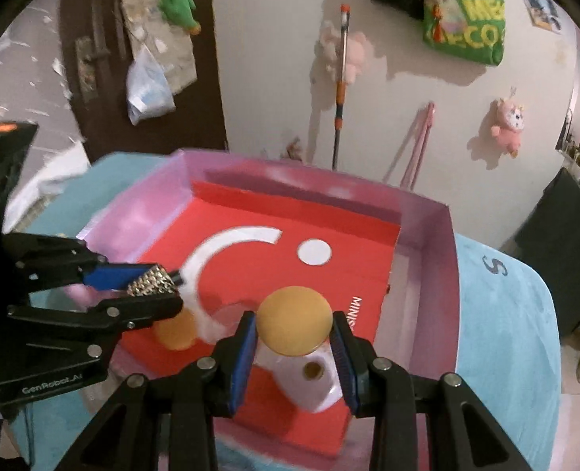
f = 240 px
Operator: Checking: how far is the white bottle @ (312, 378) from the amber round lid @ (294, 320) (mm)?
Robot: 55 mm
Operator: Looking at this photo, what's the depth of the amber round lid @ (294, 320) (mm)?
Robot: 110 mm
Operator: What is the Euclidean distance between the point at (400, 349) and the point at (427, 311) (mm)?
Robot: 39 mm
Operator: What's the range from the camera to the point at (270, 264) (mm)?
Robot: 232 mm
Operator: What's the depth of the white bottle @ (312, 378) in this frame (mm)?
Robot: 133 mm
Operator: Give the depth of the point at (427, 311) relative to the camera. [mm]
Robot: 168 mm
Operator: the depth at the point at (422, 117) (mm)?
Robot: 855 mm
